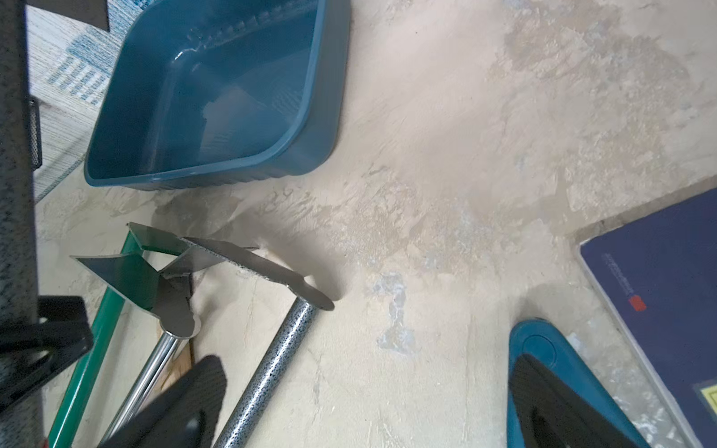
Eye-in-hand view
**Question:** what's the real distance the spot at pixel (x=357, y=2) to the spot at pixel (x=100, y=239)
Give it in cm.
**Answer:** 49.9

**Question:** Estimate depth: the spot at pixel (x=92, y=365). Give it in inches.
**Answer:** 14.1

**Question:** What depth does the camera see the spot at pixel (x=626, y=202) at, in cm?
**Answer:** 18.7

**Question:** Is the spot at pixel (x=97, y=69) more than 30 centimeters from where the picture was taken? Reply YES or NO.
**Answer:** YES

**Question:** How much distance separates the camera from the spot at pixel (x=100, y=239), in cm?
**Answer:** 48.2

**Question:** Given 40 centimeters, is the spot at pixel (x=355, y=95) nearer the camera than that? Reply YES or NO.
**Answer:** YES

